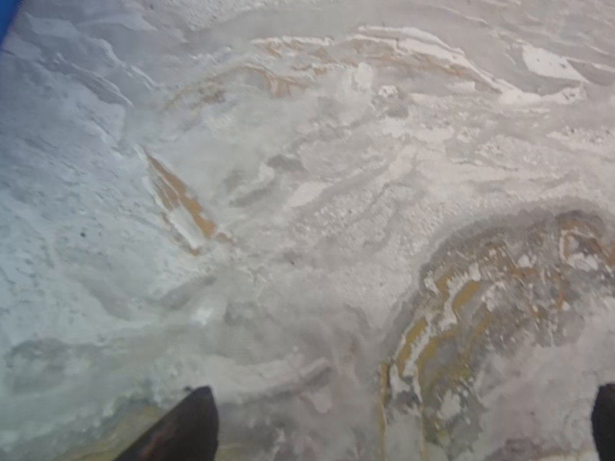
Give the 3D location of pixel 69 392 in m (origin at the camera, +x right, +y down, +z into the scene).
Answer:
(-0.069, 0.045, 0.146)

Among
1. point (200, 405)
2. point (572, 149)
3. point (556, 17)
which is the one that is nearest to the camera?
point (200, 405)

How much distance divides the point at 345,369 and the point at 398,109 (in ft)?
0.360

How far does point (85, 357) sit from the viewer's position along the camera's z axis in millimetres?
150

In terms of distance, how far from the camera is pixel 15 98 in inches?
8.06

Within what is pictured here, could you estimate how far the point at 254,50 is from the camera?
20.3 cm

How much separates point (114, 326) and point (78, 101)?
105 mm

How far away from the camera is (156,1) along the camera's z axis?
228 millimetres

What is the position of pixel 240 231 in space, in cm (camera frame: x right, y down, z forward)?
(-2.4, 0.0, 16.1)

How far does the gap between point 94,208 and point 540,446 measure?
7.01 inches

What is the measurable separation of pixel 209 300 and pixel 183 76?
0.355 feet

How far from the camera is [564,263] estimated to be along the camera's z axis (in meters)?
0.133

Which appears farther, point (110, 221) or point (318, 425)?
point (110, 221)

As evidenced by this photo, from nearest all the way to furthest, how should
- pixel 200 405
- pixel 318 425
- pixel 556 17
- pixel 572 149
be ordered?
pixel 200 405
pixel 318 425
pixel 572 149
pixel 556 17

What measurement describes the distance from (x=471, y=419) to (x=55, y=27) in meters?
0.257

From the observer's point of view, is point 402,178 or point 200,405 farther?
point 402,178

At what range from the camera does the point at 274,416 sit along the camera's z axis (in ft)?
0.431

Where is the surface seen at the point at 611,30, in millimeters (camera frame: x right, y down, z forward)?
(173, -108, 179)

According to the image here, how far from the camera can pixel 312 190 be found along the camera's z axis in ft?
0.536

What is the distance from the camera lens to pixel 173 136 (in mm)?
185

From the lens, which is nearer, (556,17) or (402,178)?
(402,178)

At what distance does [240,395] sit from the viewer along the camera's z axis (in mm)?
136

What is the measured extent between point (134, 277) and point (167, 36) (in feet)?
0.403
